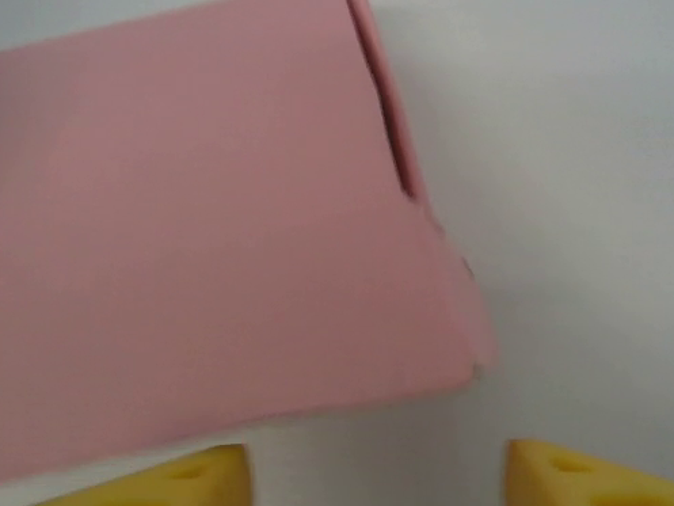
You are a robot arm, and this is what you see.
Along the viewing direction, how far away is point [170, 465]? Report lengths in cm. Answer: Point [170, 465] sits about 8.3cm away.
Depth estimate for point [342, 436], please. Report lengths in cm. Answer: It's about 15.2cm away.
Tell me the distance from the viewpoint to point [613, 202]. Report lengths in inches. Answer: The depth is 6.5in.
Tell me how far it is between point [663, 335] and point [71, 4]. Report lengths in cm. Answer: My estimate is 26.8cm.
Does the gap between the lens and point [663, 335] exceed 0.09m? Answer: Yes.
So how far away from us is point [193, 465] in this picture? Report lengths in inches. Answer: That's 3.3in.
